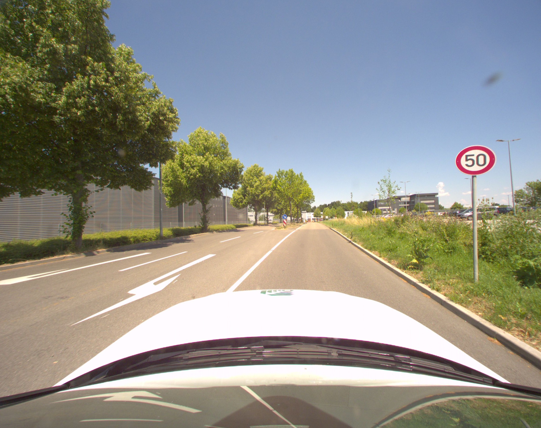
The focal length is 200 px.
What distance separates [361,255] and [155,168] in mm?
11489

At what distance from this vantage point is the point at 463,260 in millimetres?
4872

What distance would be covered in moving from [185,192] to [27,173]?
29.8 feet

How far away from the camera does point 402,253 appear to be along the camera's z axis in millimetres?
6577

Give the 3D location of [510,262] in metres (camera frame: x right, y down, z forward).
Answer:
(4.98, 1.03, 4.26)

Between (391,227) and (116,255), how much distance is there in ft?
40.7

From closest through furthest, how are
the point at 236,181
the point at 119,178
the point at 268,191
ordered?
the point at 119,178
the point at 236,181
the point at 268,191

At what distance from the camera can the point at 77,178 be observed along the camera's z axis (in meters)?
8.45

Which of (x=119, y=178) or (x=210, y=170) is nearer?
(x=119, y=178)

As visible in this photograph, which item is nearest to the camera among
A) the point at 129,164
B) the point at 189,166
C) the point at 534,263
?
the point at 534,263

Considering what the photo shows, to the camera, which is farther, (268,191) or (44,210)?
(268,191)

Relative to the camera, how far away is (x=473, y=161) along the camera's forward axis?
13.2 ft

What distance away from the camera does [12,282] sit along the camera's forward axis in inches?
181

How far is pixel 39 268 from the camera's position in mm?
5891

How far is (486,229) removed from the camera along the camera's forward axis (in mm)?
7025

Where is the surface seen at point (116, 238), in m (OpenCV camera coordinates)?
(-10.77, 1.70, 13.81)

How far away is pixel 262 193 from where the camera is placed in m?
32.3

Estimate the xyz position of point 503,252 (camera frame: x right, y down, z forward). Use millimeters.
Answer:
(5660, 969, 5004)

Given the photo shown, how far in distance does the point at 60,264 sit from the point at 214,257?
471cm

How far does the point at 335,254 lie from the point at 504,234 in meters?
4.59

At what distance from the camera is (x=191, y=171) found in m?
14.8

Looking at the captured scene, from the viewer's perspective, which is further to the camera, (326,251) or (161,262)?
(326,251)

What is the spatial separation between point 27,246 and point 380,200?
856 inches
